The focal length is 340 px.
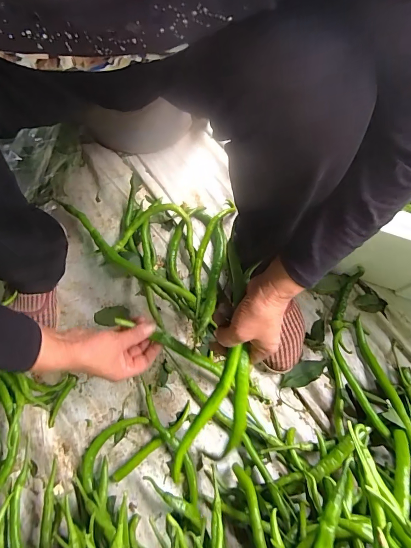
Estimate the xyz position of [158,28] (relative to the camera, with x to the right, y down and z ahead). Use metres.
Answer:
(-0.028, -0.145, 0.192)

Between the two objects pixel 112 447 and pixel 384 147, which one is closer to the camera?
pixel 384 147

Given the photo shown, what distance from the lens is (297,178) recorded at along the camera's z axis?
0.301 meters

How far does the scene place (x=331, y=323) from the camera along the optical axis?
0.576m

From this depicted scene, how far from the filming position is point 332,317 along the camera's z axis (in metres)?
0.591

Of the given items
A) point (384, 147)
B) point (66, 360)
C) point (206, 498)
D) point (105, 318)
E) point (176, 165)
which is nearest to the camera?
point (384, 147)

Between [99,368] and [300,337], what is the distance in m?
0.311

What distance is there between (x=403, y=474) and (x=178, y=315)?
1.213 feet

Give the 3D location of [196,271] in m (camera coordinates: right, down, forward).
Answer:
(-0.016, -0.005, 0.609)

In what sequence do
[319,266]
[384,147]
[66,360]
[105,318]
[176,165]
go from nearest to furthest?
[384,147]
[319,266]
[66,360]
[105,318]
[176,165]

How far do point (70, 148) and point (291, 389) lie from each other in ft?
1.919

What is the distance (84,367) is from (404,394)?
47.2 centimetres

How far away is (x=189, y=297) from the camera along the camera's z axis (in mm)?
581

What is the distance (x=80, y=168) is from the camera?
683 millimetres

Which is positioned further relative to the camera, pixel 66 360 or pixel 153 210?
pixel 153 210

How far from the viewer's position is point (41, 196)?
0.598m

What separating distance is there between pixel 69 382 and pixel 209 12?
0.521 meters

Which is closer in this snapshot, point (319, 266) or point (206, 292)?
point (319, 266)

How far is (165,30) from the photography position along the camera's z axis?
19.5 centimetres

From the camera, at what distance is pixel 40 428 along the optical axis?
0.523 meters

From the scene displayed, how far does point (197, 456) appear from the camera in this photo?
0.516 m

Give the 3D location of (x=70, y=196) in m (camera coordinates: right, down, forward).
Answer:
(-0.261, -0.151, 0.654)

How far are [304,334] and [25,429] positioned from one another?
1.458 ft
